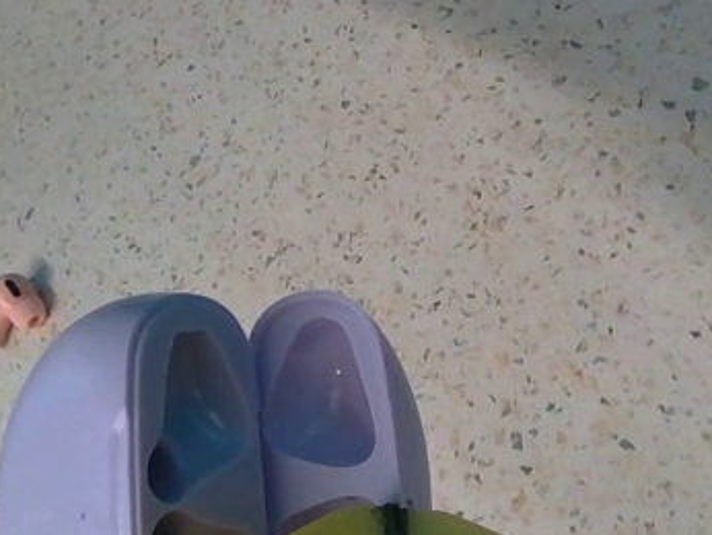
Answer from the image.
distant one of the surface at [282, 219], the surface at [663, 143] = the surface at [282, 219]
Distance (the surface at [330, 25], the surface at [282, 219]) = 0.07 meters
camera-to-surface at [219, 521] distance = 0.10 meters
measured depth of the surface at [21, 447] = 0.10 meters
